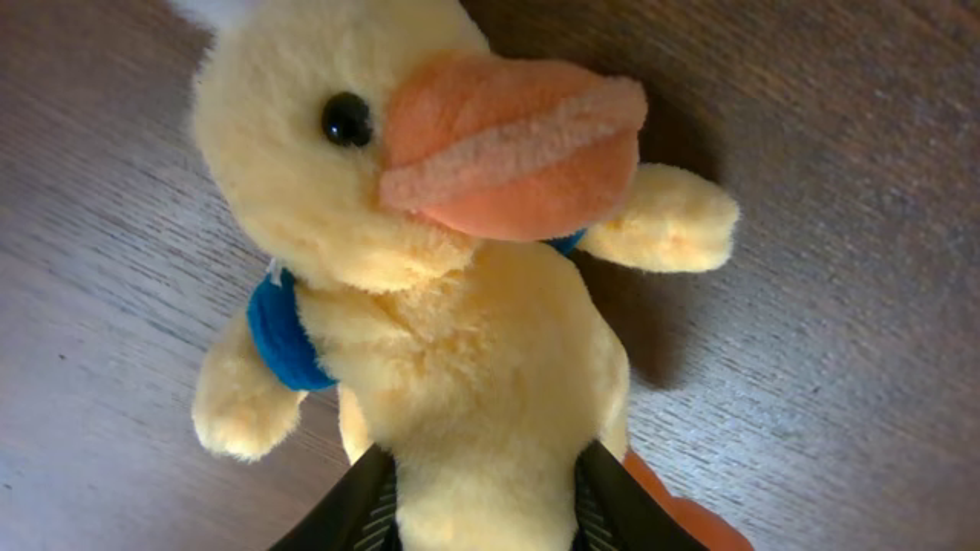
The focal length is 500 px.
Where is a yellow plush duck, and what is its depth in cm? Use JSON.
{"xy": [414, 153], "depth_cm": 7.2}
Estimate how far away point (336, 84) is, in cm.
7.1
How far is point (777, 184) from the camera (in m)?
0.109
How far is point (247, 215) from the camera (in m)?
0.079
